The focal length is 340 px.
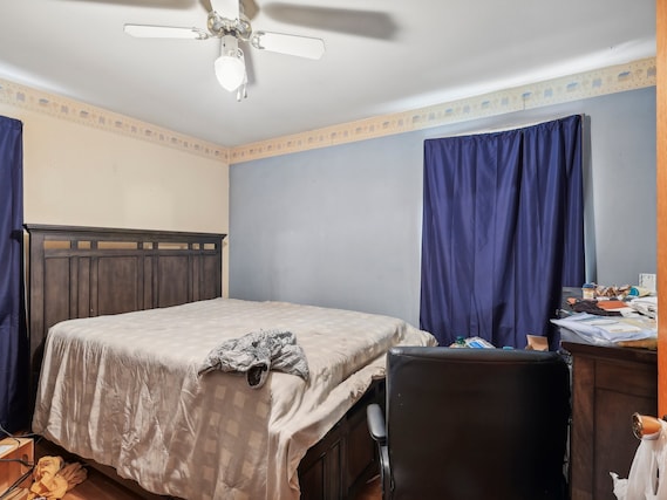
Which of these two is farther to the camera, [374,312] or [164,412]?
[374,312]

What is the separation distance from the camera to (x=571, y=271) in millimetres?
2424

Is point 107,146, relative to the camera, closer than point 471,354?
No

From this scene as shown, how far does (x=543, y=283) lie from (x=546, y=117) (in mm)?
1258

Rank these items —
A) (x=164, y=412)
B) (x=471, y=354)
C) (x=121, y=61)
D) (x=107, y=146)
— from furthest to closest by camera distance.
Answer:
(x=107, y=146)
(x=121, y=61)
(x=164, y=412)
(x=471, y=354)

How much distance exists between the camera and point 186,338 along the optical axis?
211 cm

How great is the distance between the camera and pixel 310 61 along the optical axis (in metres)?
2.28

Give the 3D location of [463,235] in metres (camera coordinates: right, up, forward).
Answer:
(1.08, 0.12, 2.83)

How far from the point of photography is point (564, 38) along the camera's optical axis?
2.05 m

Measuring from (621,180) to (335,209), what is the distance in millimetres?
2277

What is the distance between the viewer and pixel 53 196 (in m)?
2.72

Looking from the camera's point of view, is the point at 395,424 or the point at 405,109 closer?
the point at 395,424

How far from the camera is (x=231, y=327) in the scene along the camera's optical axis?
2.48 metres

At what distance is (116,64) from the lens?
2279mm

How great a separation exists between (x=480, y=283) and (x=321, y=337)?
1.42 meters

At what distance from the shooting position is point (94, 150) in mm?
2962

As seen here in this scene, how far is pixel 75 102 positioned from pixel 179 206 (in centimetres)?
126

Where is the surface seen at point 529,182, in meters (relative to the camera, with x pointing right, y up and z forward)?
(1.48, 0.51, 2.57)

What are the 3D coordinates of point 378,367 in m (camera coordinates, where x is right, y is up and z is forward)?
(0.27, -0.71, 2.05)

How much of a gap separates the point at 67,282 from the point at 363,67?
9.20 ft

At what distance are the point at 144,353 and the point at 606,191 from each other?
318 centimetres

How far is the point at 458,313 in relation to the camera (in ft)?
9.32

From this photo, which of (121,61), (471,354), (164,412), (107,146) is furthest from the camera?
(107,146)
